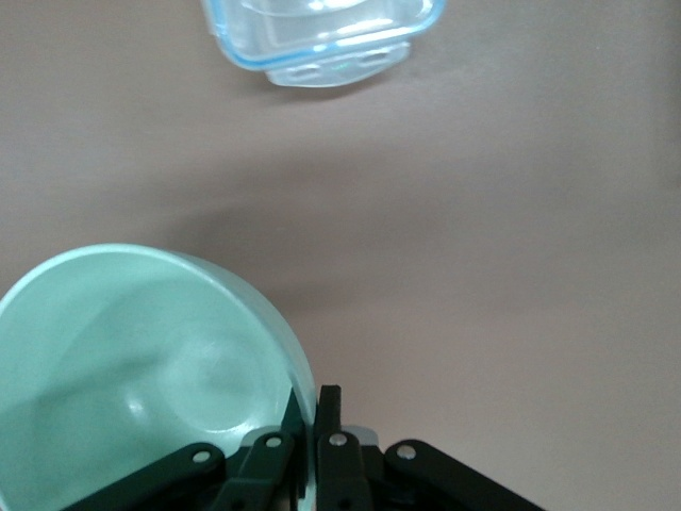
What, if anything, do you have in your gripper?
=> The rim of a pale green cup or bowl is between my black gripper fingers.
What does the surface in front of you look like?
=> It is a plain, smooth, greyish-beige surface with some soft shadows on it.
Estimate depth: the green bowl near (128, 362). Write numbers in words.
=> Twenty centimetres
distance from the green bowl near (128, 362) to pixel (173, 345)? Write numbers in words.
=> Two centimetres
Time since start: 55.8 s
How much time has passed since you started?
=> 55.8 seconds
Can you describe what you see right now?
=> I see my black gripper at the rim of a pale green cup or bowl, with part of a clear, blue-edged plastic container at the top, on a plain greyish-beige surface.
